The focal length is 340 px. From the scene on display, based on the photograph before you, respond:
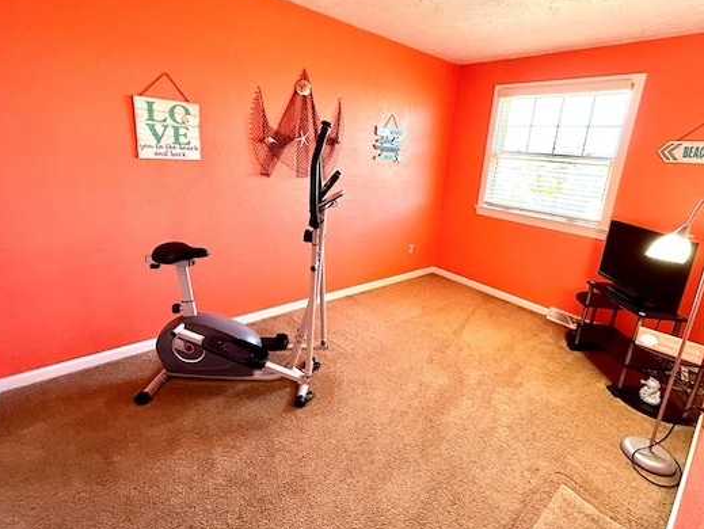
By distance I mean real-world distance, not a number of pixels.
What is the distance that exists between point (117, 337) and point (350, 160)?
2175 mm

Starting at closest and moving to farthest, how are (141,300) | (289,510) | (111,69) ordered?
(289,510) < (111,69) < (141,300)

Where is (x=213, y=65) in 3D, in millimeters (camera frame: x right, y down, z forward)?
(-885, -1299, 2208)

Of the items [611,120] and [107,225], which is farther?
[611,120]

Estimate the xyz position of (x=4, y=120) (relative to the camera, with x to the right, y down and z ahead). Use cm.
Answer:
(-170, -72, 178)

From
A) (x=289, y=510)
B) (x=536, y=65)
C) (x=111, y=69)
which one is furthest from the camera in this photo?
(x=536, y=65)

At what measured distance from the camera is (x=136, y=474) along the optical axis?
1628mm

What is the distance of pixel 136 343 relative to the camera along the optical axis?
2.46 meters

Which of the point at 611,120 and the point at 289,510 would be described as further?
the point at 611,120

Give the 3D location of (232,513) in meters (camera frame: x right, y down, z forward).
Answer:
(-0.46, 0.98, 1.47)

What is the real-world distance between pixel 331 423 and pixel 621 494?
1.41 meters

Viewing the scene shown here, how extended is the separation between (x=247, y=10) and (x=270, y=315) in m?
2.27

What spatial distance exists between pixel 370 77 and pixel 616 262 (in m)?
2.55

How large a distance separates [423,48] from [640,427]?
11.2 ft

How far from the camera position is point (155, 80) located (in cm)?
206

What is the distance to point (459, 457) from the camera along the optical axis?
5.65 ft

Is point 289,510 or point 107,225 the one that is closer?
point 289,510

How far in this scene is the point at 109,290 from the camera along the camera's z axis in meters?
2.27

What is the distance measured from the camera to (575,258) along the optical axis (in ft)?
9.69

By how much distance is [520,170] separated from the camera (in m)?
3.28

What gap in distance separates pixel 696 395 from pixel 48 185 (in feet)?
13.3

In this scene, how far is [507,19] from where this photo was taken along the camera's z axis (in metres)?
2.24

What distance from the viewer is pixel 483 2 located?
2.03 meters
